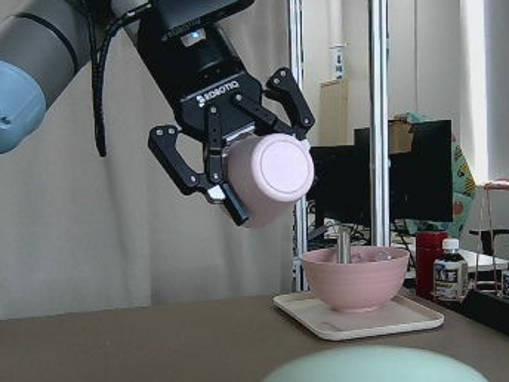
| far object the tray at <401, 314> vs the pink cup at <271, 169> | tray |
| required jaw opening for the pink cup at <271, 169> (inches) | 2.7 |
